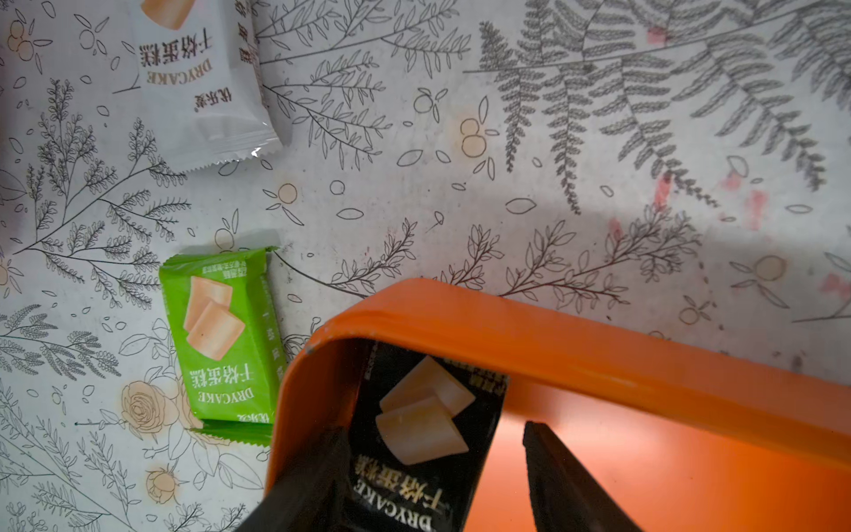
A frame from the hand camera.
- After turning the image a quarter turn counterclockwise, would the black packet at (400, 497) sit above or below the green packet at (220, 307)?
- Above
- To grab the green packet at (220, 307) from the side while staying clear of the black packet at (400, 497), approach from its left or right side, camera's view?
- Left
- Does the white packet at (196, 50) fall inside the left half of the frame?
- Yes
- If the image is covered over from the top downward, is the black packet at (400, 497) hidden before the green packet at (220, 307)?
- No
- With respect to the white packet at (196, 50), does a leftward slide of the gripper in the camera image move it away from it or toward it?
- Toward it
